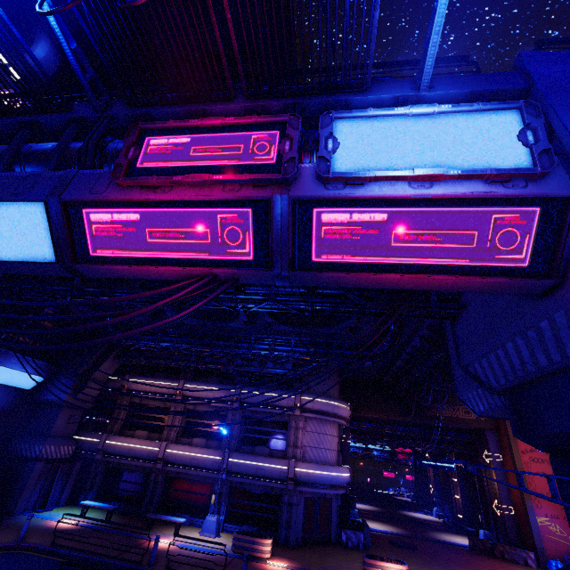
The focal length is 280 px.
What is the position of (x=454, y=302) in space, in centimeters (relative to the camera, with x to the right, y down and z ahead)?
(549, 56, 923)

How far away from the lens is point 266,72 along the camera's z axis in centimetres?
641

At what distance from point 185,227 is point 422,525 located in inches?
1580

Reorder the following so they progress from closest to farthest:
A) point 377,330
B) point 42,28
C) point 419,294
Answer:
point 419,294
point 377,330
point 42,28

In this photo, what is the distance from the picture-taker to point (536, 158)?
4559 millimetres

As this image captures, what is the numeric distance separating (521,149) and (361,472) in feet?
262

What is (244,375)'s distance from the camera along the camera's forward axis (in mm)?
24312

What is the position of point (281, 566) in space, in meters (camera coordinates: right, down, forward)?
(-0.16, 14.70, 14.87)

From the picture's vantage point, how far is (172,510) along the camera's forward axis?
20.4 meters

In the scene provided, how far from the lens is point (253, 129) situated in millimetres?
5773

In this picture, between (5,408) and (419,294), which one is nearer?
(419,294)

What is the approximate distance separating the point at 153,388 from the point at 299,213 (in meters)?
23.9

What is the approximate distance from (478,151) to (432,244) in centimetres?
168

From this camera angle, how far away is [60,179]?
6449mm

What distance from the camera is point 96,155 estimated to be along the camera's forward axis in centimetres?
705

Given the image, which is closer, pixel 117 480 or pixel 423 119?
pixel 423 119

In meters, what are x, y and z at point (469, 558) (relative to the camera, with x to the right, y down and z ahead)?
(13.52, 20.03, 20.84)

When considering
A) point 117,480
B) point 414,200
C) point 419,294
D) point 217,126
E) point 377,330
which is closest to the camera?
point 414,200

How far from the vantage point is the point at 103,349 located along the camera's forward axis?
22.7 metres

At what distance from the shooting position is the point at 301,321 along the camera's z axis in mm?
16906

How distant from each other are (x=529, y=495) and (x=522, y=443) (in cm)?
373

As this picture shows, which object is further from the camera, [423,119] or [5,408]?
[5,408]

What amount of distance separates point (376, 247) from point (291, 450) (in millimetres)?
20225
